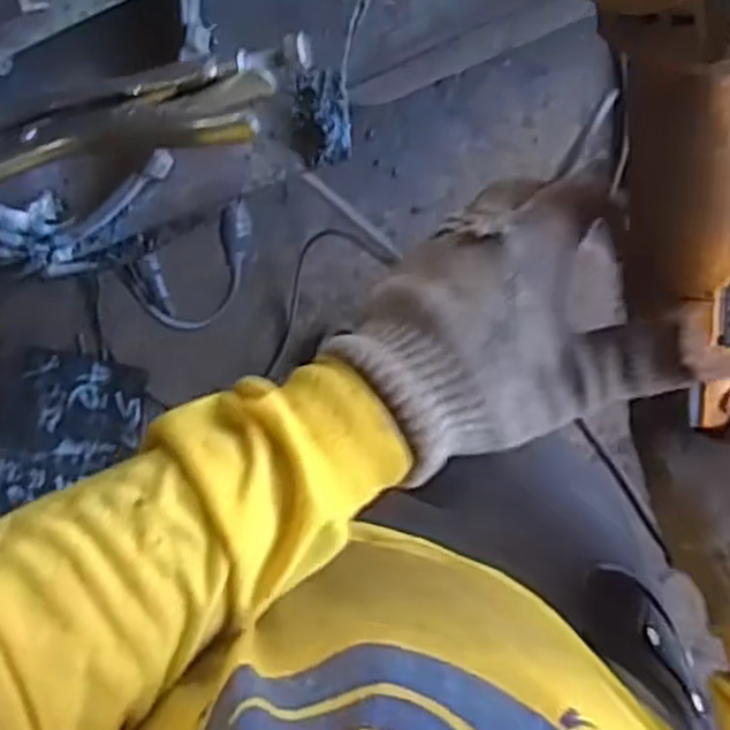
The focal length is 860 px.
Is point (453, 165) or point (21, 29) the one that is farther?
point (453, 165)

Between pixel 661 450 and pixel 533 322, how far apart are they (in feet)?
0.423

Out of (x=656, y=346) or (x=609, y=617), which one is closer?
(x=656, y=346)

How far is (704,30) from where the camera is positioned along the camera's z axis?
289 millimetres

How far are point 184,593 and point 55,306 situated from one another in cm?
109.1

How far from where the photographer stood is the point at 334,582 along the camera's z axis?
0.381m

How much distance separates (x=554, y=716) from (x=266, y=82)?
23.4cm

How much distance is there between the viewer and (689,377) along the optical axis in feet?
1.083

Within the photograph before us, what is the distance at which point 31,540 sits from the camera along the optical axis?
1.001 feet

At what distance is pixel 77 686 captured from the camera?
296 millimetres

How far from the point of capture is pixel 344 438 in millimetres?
328

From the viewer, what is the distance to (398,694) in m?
0.310

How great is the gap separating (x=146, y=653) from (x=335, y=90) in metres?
0.237

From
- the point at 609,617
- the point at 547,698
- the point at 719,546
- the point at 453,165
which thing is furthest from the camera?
the point at 453,165

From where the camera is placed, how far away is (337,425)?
328 mm

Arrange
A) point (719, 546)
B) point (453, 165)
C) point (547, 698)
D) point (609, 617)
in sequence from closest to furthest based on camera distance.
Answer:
point (547, 698) < point (719, 546) < point (609, 617) < point (453, 165)

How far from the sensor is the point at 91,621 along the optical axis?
296 millimetres

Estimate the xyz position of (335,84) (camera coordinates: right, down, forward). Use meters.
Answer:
(-0.014, -0.128, 0.372)

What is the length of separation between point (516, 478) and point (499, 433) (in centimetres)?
25.4

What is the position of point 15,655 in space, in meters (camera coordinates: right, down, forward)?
(-0.111, 0.088, 0.283)

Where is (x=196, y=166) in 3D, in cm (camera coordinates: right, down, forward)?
(-8.1, -9.5, 39.3)

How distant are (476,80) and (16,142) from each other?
3.148ft

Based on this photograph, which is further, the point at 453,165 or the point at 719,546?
the point at 453,165
